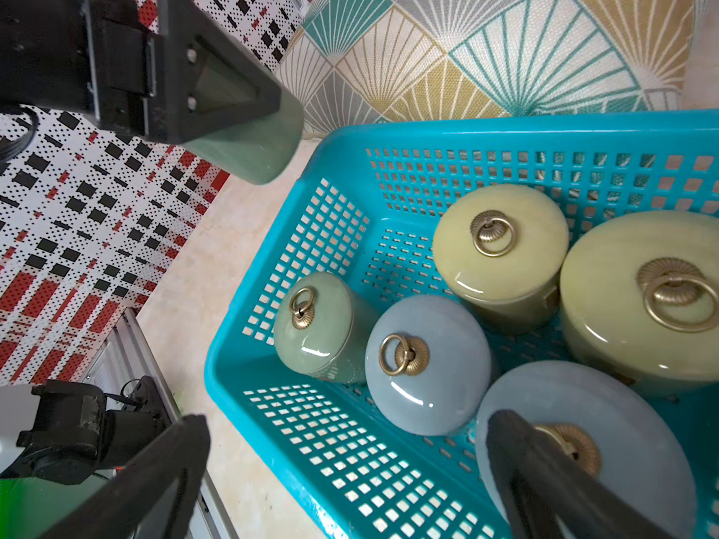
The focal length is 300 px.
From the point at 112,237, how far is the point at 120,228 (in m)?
0.022

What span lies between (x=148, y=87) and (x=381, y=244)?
0.839 ft

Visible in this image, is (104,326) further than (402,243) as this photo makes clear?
Yes

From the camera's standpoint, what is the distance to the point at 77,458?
30.2 centimetres

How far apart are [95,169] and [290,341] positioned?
1.786ft

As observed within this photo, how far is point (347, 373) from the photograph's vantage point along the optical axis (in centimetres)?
25.6

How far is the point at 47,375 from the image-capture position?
1.832ft

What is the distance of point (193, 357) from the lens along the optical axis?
1.456 feet

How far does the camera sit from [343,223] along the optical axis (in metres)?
0.349

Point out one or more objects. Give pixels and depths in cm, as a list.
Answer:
- green tea canister (253, 149): 20.0 cm
- blue-grey canister (587, 447): 13.4 cm
- basket (517, 122): 20.6 cm

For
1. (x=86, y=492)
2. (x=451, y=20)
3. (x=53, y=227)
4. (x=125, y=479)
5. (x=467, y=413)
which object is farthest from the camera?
(x=53, y=227)

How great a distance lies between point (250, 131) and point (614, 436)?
0.239 metres

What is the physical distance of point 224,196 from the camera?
596mm

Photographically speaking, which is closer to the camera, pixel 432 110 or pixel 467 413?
pixel 467 413

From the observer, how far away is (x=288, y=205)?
29.5 cm

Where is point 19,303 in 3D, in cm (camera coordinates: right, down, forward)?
(-60.1, 5.7, 49.6)

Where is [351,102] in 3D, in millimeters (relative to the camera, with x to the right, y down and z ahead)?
(-9, -156, 299)

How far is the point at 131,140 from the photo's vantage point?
0.533 metres
